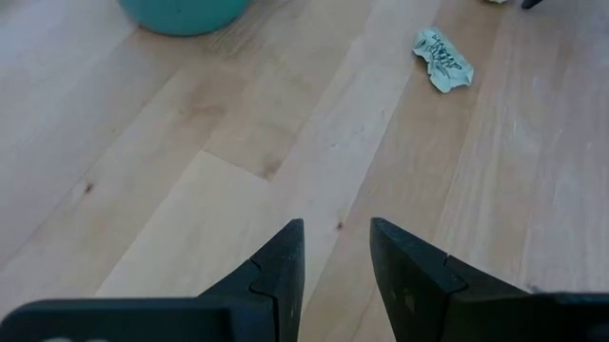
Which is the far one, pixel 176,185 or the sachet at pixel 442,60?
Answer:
I'd go with the sachet at pixel 442,60.
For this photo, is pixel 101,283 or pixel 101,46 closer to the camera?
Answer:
Pixel 101,283 is in front.
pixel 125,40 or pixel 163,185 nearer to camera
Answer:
Pixel 163,185 is closer to the camera.
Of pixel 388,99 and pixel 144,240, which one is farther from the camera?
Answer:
pixel 388,99
